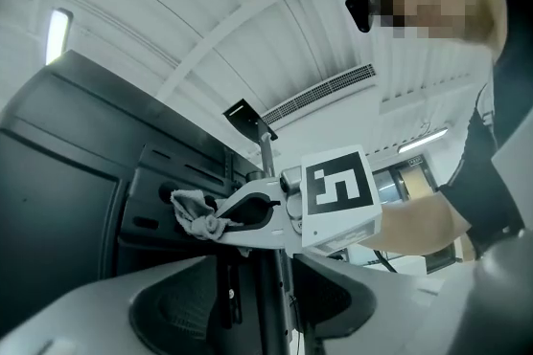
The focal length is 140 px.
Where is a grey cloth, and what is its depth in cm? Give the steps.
Pixel: (195, 215)
Opposite edges: (187, 233), (208, 206)
Size in the image = sqrt((208 - 187)^2 + (233 - 206)^2) = 34 px
Actual size ≈ 4.3 cm
Depth = focal length * actual size / size in the image = 140 * 4.3 / 34 = 17.7 cm
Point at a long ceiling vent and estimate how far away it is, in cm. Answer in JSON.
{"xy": [350, 77], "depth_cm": 106.4}
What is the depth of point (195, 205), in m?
0.17
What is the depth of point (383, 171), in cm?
307.2
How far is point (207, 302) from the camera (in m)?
0.07
